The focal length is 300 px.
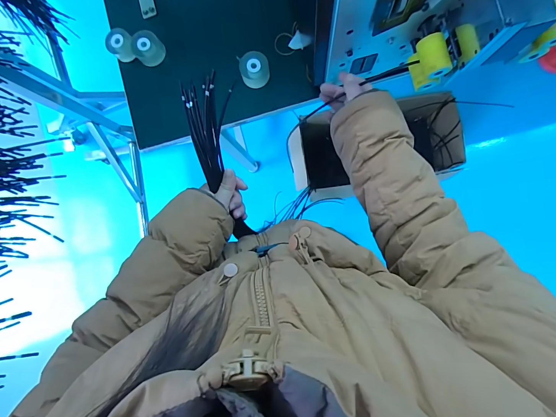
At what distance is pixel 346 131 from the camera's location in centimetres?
42.0

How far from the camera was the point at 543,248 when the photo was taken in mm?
1619

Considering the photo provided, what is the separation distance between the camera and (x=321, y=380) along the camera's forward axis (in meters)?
0.085

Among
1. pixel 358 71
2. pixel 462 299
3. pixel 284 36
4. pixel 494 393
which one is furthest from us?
pixel 284 36

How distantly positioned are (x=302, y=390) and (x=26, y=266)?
5.038 ft

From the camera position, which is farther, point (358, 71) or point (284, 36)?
point (284, 36)

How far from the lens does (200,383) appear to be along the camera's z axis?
0.267ft

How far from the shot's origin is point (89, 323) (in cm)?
34.8

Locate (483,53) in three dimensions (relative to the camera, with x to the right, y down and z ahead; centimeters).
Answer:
(24.1, -18.2, 35.4)

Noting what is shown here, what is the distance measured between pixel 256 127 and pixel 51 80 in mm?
742

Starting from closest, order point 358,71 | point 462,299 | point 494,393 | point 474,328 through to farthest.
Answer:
point 494,393 → point 474,328 → point 462,299 → point 358,71

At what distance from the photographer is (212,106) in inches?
16.19

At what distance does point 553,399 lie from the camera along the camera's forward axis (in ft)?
0.553

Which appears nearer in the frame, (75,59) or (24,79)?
(24,79)

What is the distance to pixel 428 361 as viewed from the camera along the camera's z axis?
18.7 cm

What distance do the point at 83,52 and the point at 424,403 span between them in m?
1.512

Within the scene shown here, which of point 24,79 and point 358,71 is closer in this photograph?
point 358,71

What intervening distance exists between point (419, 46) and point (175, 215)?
0.405m

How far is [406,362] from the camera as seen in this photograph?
0.185 metres

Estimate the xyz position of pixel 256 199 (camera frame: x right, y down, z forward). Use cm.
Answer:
(-9.5, -4.2, 135.8)

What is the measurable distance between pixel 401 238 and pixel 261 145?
101.7cm

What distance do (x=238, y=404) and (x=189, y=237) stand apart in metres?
0.314

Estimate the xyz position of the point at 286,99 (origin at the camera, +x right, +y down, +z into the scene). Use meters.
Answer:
(0.017, -0.218, 0.605)
